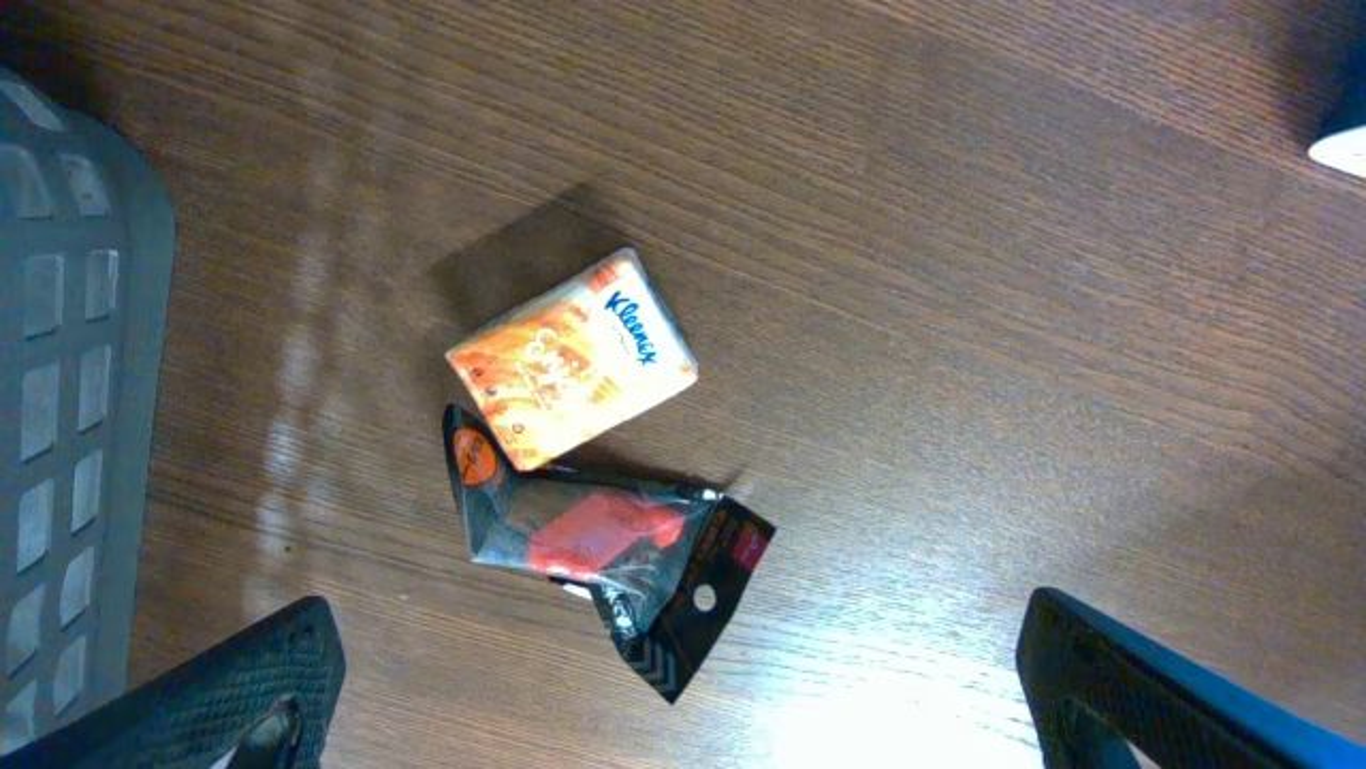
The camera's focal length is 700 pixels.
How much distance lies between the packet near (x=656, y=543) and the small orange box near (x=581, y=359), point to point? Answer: That's roughly 80 mm.
